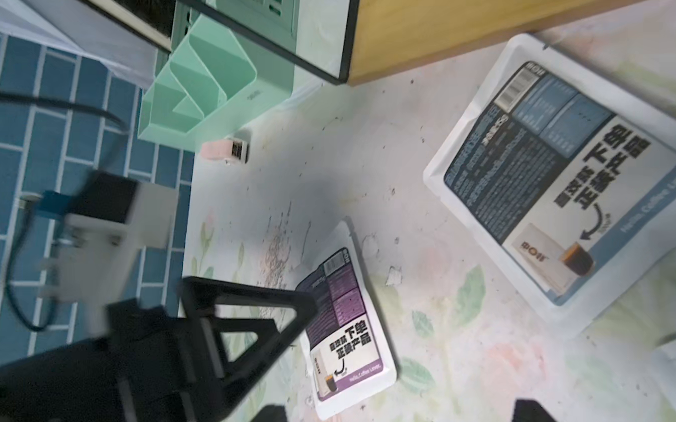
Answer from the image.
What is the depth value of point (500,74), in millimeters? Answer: 192
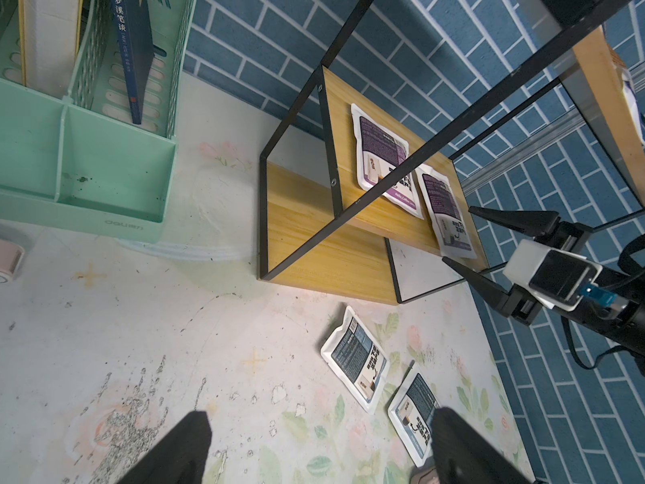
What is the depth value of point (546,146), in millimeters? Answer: 715
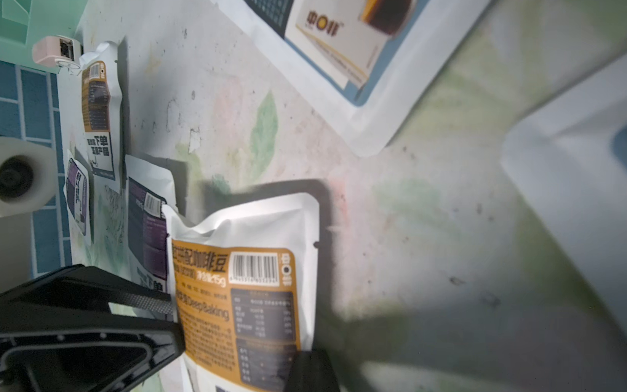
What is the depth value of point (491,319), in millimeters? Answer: 63
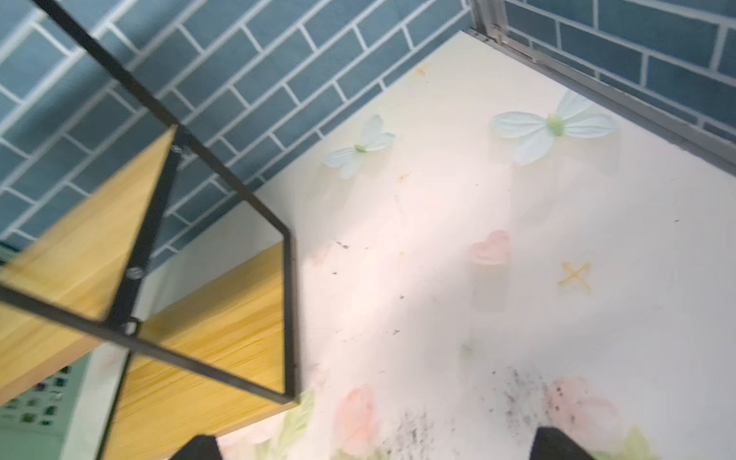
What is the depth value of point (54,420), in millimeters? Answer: 451
